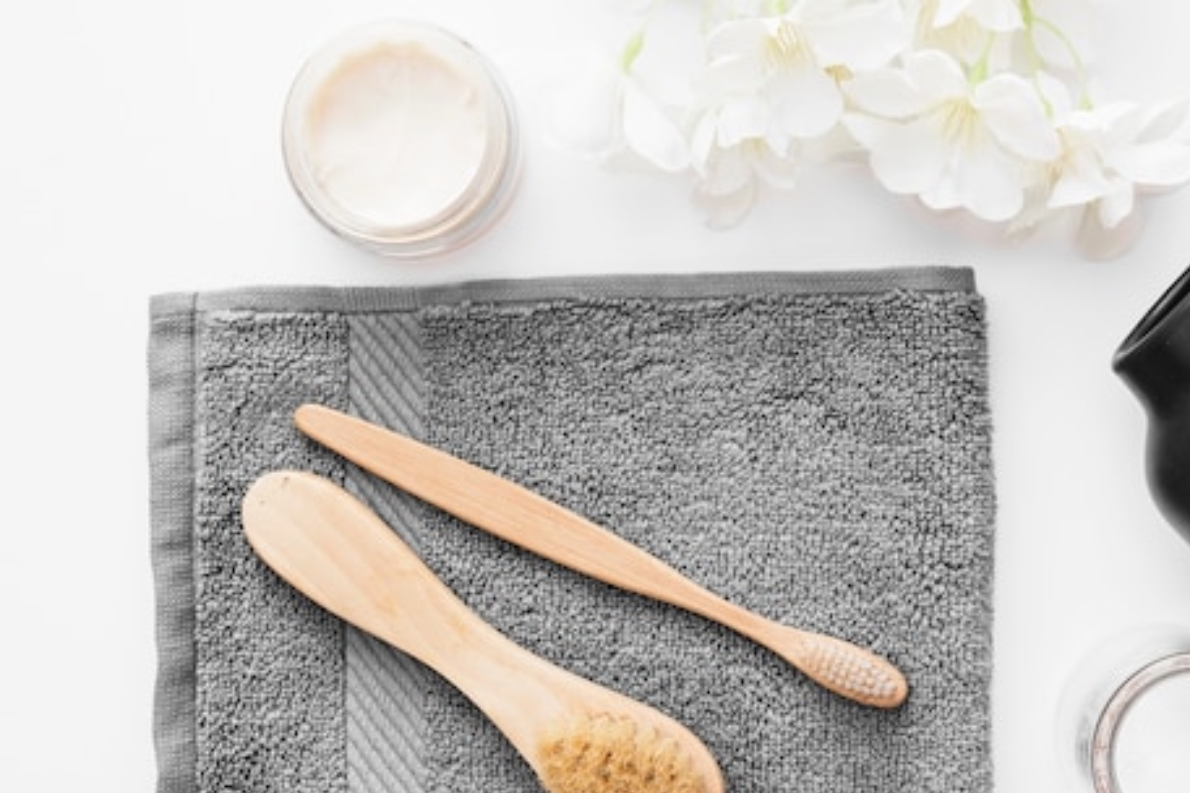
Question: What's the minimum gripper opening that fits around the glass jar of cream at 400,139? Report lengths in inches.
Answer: about 2.8 in

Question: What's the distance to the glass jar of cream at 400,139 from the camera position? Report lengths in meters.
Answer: about 0.639 m

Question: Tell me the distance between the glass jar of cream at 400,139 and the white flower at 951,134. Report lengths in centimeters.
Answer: about 16.0 cm

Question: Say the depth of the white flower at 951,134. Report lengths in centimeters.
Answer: about 61.1 cm

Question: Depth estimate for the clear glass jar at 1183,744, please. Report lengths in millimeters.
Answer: about 636 mm

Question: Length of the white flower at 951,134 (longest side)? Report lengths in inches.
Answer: about 2.4 in

